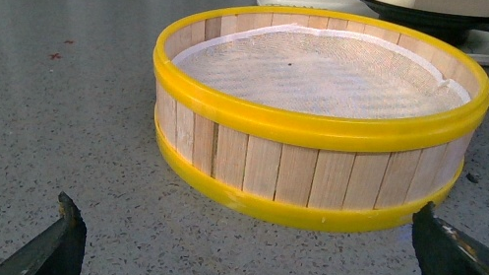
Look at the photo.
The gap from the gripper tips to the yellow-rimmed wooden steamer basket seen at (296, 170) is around 97 mm.
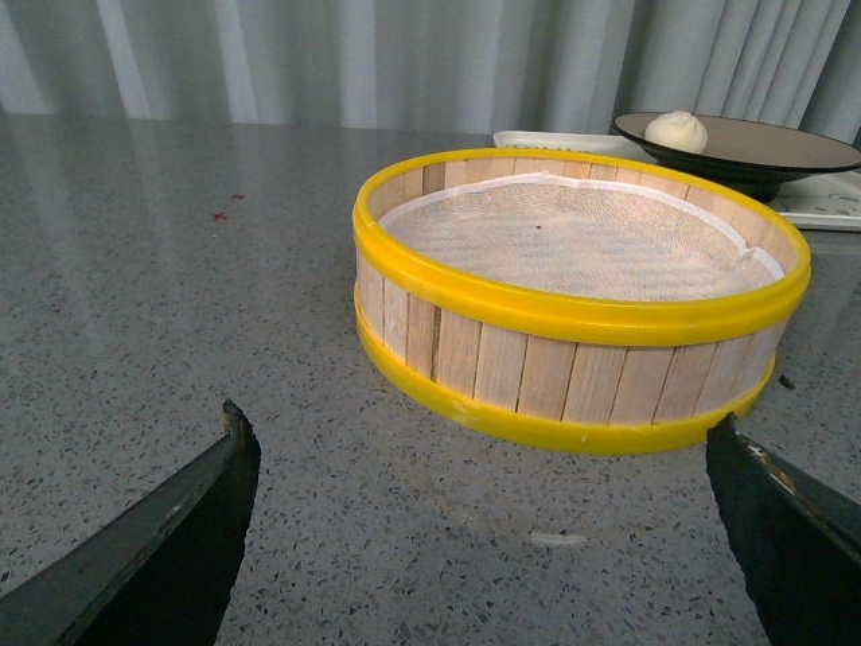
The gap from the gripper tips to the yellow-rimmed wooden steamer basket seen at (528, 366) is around 98 mm.
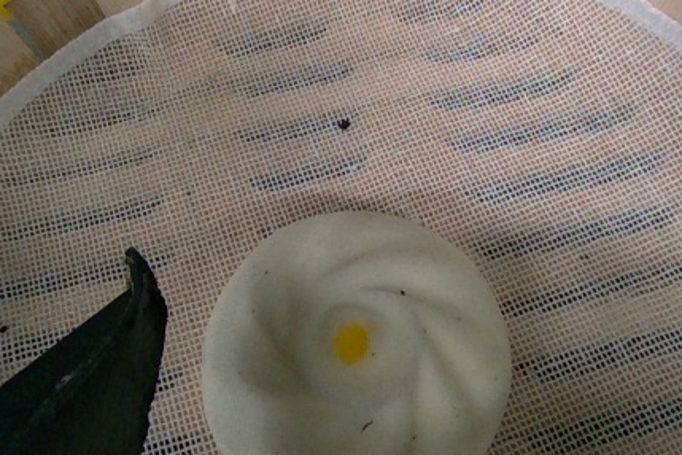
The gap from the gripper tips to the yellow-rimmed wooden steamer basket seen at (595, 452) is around 56 mm.
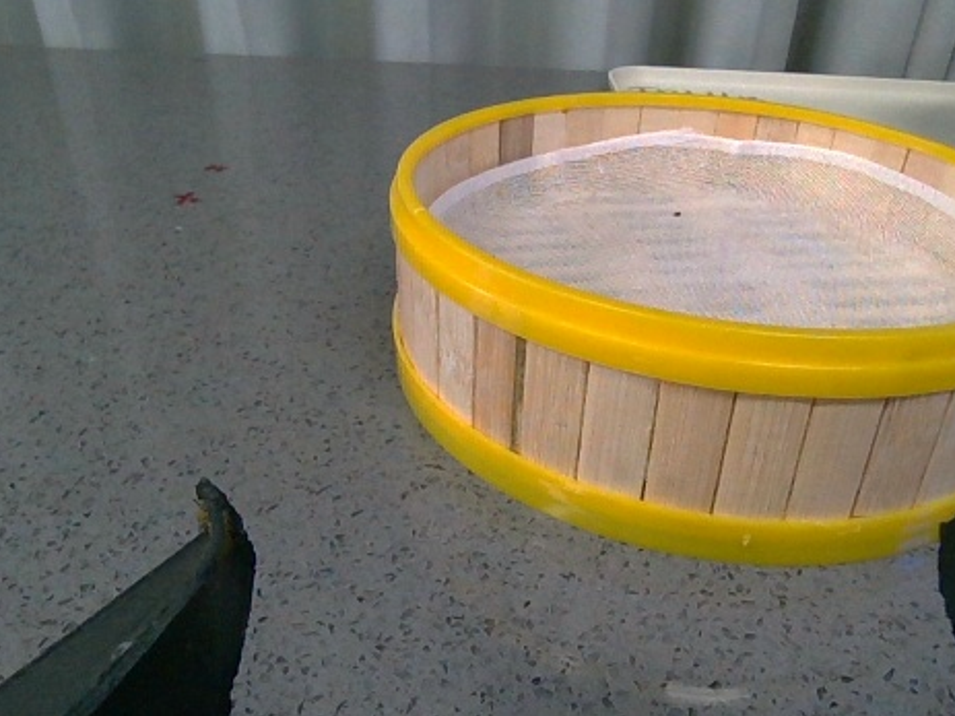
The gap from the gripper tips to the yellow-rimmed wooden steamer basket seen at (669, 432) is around 97 mm.
